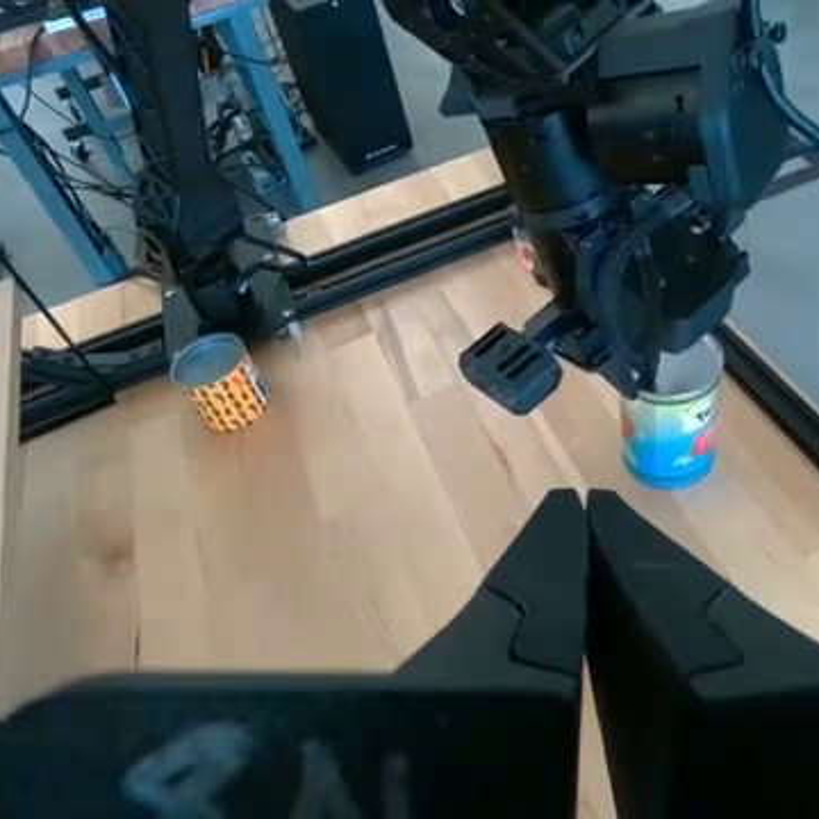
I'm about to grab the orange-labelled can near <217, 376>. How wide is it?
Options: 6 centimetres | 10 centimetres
6 centimetres

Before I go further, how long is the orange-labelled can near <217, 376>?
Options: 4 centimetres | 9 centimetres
9 centimetres

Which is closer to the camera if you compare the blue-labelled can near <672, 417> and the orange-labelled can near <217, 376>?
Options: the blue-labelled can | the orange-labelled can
the blue-labelled can

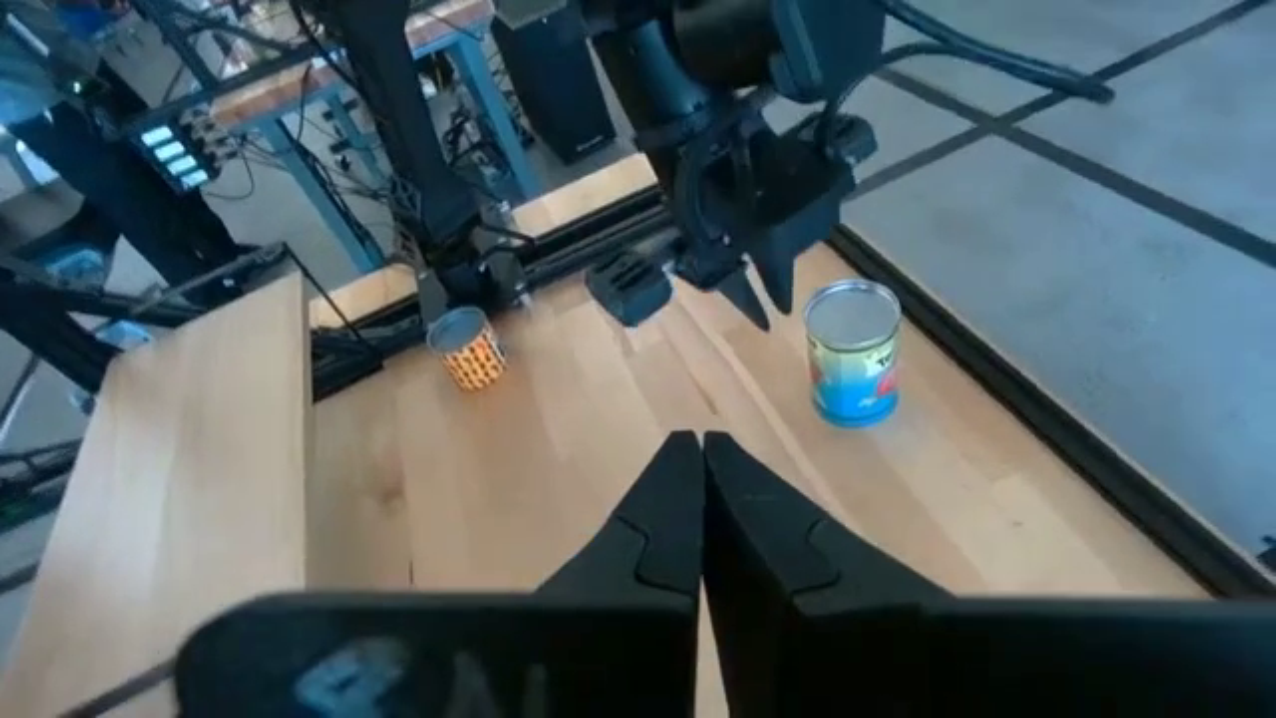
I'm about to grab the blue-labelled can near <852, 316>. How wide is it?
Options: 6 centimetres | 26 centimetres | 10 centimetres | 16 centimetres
6 centimetres

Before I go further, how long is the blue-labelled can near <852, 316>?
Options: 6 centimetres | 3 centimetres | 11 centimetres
11 centimetres

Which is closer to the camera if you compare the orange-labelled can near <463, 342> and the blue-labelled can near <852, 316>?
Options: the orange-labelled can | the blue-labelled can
the blue-labelled can

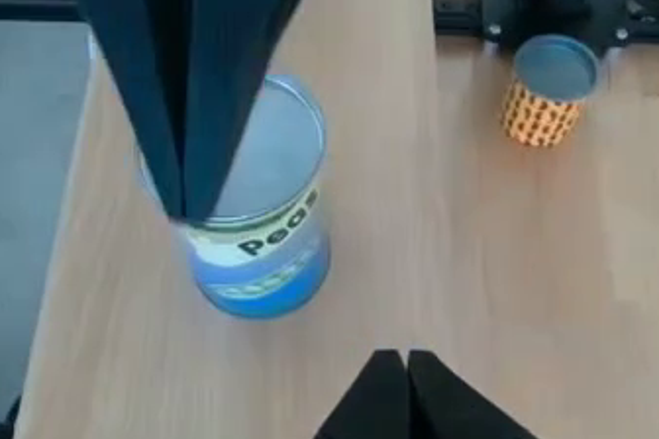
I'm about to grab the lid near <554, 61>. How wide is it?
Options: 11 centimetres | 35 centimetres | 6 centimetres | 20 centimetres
6 centimetres

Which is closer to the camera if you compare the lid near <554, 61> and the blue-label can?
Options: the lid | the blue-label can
the blue-label can

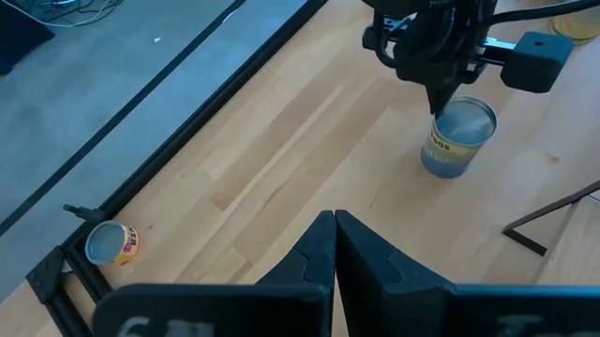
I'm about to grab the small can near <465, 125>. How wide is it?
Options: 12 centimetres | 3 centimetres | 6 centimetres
6 centimetres

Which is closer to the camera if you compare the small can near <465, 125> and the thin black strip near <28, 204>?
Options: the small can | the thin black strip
the small can

